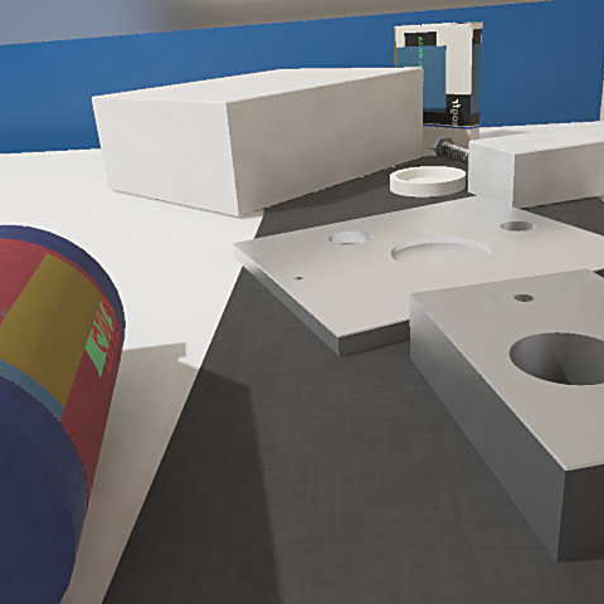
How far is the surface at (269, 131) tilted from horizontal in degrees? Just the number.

90

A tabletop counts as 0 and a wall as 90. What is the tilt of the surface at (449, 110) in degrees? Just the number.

90

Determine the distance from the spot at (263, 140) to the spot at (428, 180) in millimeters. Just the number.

125

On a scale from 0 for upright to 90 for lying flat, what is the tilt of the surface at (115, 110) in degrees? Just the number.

0

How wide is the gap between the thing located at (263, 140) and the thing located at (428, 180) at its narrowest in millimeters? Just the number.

37

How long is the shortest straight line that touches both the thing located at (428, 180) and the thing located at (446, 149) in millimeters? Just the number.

39

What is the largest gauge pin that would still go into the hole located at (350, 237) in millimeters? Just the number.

23

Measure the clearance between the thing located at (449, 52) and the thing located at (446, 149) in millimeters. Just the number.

10

